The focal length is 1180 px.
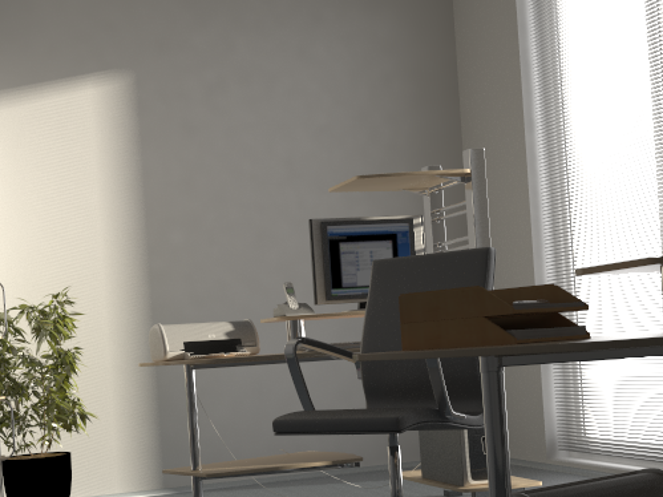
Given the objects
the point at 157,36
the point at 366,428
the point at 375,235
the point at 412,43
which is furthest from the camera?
the point at 412,43

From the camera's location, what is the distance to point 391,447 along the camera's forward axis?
3763 mm

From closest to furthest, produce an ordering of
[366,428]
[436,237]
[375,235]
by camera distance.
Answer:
[366,428] → [375,235] → [436,237]

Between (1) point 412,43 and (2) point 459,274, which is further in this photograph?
(1) point 412,43

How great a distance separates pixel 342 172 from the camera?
22.8ft

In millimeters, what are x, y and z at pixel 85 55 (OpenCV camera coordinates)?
(-1323, -1036, 6546)

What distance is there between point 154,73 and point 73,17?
1.67 feet

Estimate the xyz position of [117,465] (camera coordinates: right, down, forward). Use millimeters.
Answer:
(-1157, 1177, 6372)

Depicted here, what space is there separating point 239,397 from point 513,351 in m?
4.74

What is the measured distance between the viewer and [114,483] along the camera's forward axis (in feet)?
20.9

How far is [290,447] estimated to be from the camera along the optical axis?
668 centimetres

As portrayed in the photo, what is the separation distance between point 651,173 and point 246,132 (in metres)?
2.41

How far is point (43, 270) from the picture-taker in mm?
6357

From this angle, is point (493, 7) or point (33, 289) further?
point (493, 7)

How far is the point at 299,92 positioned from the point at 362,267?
6.56 ft

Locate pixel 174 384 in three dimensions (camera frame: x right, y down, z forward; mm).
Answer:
(-864, 753, 6513)

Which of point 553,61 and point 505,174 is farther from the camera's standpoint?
point 505,174

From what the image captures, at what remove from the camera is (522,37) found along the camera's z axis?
6497 mm

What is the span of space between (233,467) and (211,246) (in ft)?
6.81

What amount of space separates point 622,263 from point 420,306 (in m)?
0.47

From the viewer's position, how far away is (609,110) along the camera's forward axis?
5792 mm

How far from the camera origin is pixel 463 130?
23.6 feet

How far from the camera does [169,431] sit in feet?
21.2
